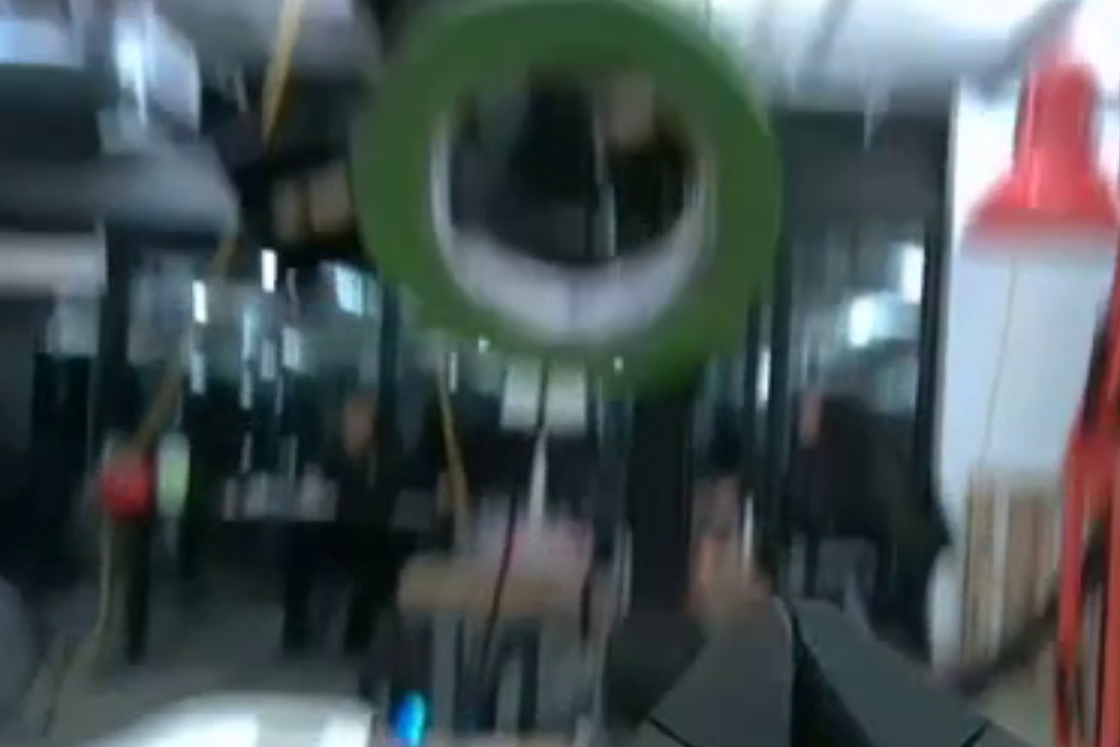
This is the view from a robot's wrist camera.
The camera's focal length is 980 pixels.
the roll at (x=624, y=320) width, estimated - 11.7 centimetres
